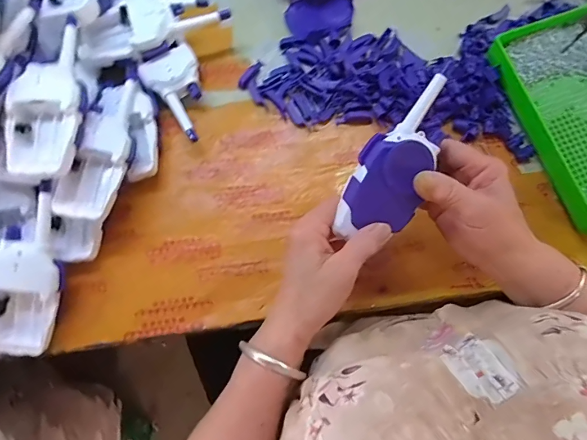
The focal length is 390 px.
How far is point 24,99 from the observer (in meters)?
0.365

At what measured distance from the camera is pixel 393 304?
0.417 m

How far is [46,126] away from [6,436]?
394mm

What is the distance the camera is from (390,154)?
1.063 feet

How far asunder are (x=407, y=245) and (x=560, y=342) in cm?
19.2

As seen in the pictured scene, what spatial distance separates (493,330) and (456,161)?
0.145 metres

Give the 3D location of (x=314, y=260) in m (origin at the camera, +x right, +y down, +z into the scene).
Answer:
(0.017, 0.033, 0.317)

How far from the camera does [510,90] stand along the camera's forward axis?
450 millimetres

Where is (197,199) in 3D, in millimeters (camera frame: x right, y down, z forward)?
(-107, -23, 446)

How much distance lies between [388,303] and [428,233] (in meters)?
0.090

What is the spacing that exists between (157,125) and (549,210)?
0.451m

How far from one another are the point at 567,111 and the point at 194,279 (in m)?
0.462

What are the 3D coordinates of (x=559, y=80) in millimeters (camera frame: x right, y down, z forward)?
(311, -163, 460)

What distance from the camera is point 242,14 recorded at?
53.0 centimetres

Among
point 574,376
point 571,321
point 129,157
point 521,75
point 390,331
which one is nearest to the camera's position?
point 574,376

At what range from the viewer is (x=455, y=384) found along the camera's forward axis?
0.243 m

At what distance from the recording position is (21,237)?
38.8 centimetres

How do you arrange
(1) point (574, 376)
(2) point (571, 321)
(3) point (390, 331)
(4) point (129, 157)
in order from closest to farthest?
(1) point (574, 376), (2) point (571, 321), (3) point (390, 331), (4) point (129, 157)

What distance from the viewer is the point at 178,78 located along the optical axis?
1.462 ft

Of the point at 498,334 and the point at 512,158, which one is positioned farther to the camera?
the point at 512,158

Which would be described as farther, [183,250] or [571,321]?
[183,250]

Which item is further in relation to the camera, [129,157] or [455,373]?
[129,157]

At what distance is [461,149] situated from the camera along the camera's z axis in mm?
344
